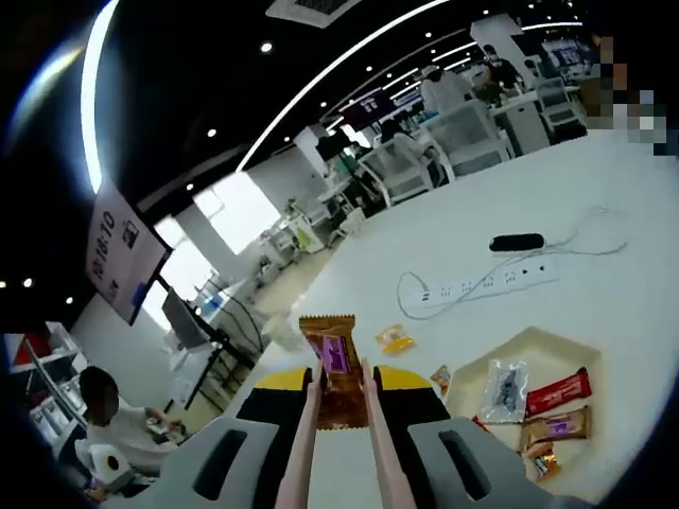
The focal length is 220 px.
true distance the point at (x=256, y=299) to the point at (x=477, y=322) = 4.53 m
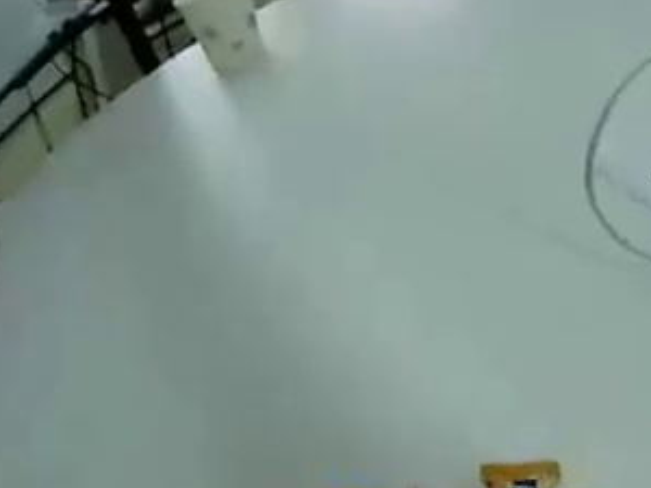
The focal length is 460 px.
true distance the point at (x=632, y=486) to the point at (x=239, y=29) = 0.43 m
